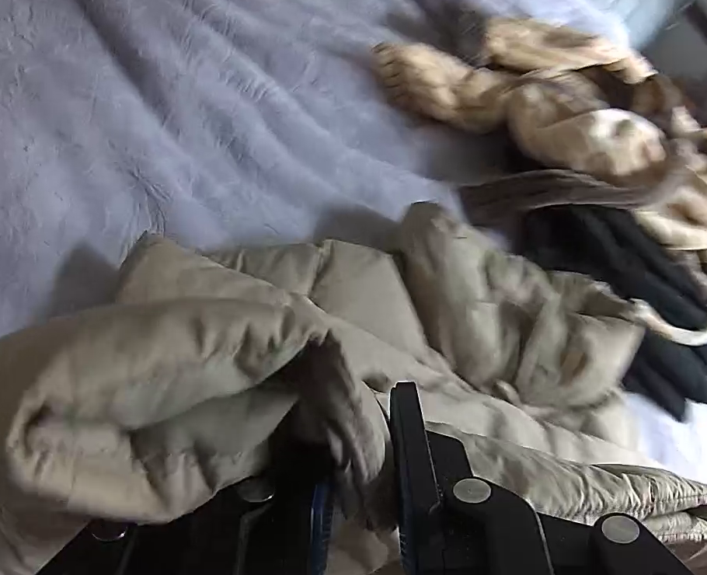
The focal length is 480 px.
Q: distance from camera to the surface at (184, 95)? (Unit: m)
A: Around 0.373 m.
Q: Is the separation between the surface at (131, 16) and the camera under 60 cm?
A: Yep.
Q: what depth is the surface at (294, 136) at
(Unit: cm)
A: Around 41.2 cm.
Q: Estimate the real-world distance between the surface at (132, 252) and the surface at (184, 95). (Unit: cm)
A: Around 17.1 cm.
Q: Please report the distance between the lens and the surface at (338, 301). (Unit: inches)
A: Around 12.0 in.
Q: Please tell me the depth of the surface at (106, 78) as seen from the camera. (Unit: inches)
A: Around 13.5 in.
